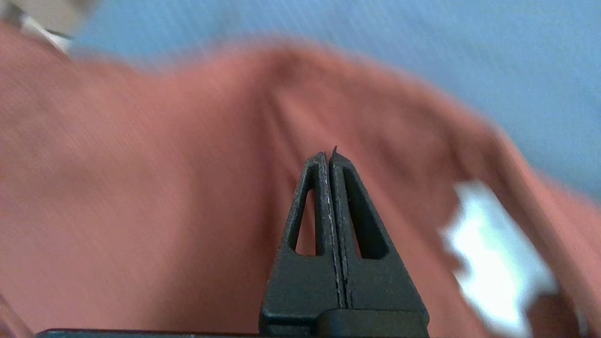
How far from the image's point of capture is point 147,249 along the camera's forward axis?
0.501 ft

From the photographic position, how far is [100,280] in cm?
14.7

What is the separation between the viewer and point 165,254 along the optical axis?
0.500ft

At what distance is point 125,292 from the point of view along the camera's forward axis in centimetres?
14.8

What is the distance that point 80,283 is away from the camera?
0.145m
